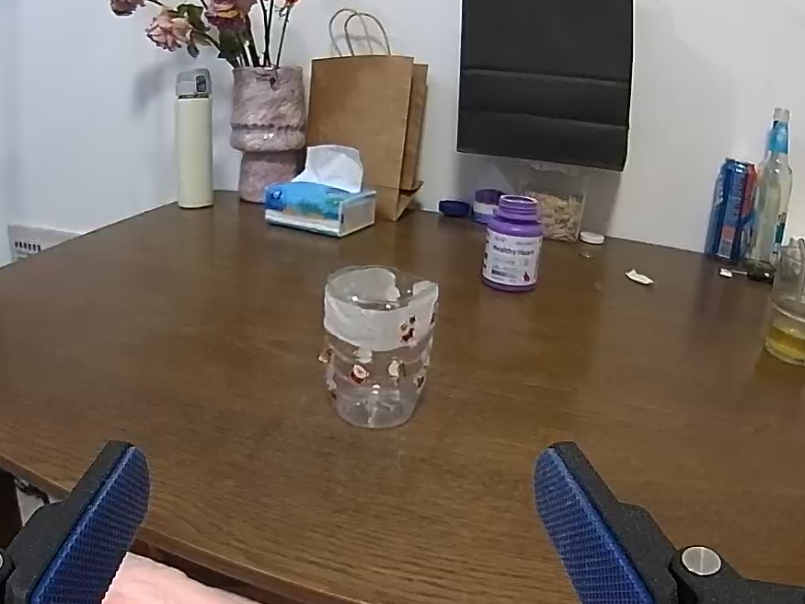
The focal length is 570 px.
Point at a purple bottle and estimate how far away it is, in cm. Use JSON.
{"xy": [510, 246], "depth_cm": 57.7}
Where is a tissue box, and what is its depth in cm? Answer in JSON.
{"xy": [321, 204], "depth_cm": 76.4}
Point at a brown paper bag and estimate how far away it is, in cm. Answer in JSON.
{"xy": [367, 133], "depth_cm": 87.3}
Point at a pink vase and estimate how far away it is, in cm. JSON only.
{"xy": [266, 133], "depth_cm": 90.7}
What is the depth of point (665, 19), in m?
0.702
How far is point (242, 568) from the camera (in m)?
0.247
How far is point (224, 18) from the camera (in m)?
0.784
